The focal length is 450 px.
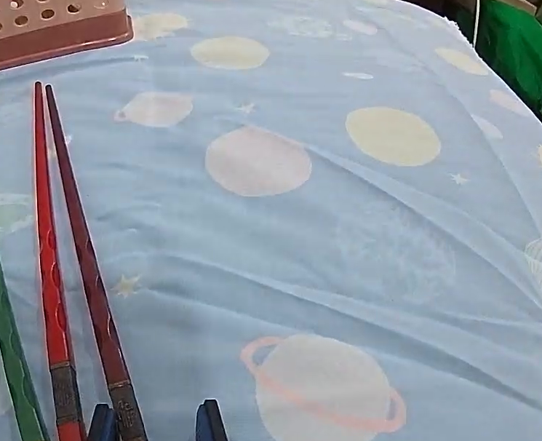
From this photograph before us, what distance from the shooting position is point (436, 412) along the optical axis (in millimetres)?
128

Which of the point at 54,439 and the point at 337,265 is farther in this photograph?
the point at 337,265

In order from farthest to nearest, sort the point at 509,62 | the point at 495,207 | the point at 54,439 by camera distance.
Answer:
the point at 509,62
the point at 495,207
the point at 54,439

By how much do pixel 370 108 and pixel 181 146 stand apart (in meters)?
0.114

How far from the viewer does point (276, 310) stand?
0.481ft

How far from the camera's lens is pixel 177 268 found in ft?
0.507

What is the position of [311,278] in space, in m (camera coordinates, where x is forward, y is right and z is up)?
(0.158, 0.015, -0.020)

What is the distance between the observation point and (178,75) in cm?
25.8

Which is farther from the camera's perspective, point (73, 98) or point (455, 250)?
point (73, 98)

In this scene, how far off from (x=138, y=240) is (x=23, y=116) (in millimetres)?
126

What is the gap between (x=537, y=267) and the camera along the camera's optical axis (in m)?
0.181

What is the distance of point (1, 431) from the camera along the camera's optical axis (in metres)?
0.104

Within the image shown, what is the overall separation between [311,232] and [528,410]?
10.6 centimetres

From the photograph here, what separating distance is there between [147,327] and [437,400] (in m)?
0.098

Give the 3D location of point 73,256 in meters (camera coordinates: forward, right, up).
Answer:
(0.154, -0.072, -0.012)

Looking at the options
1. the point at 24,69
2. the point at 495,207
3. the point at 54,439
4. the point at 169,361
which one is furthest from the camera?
the point at 24,69

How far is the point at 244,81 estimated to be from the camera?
10.17 inches

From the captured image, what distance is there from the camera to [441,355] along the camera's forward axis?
143 mm

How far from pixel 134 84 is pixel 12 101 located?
0.247 feet

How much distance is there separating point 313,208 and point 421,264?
0.048 metres

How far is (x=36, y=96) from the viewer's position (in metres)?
0.236

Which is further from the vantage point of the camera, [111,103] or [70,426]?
[111,103]

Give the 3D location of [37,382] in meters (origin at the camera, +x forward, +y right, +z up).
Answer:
(0.117, -0.070, -0.048)
